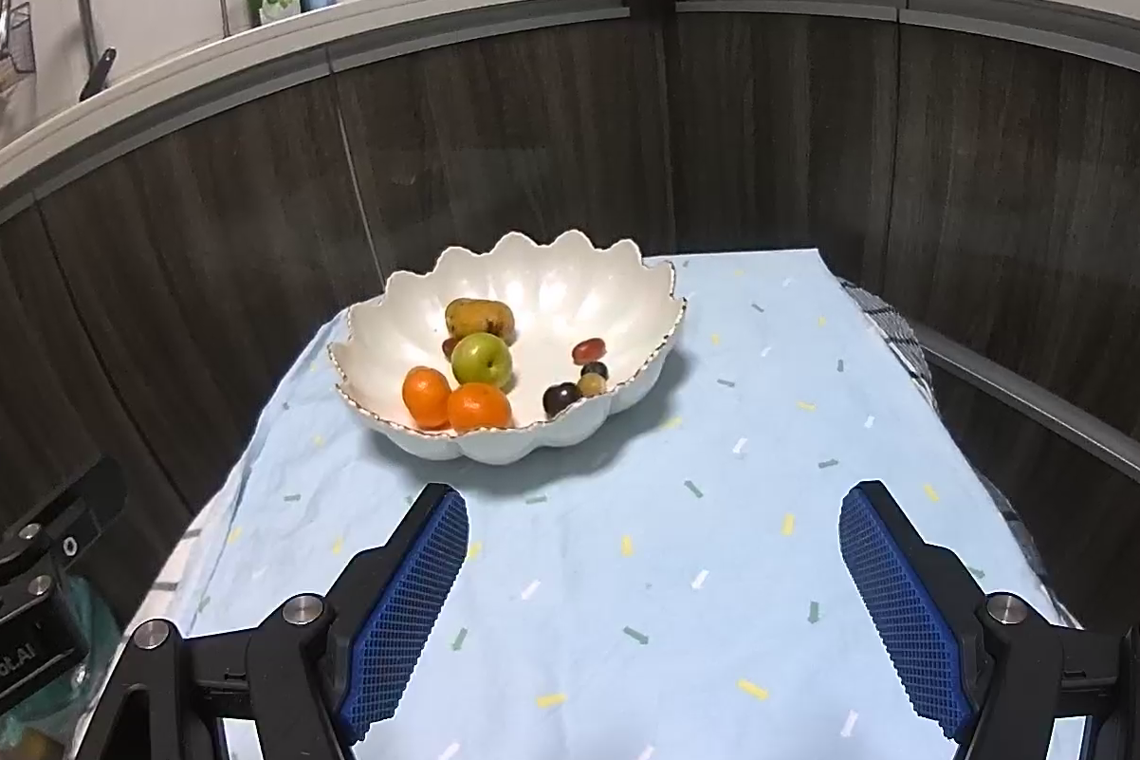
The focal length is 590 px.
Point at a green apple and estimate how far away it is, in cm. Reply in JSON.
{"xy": [483, 360], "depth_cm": 42.7}
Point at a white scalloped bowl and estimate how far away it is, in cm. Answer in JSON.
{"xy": [567, 291], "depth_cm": 54.2}
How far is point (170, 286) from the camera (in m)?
0.498
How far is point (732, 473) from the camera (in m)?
0.372
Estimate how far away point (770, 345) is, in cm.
48.8
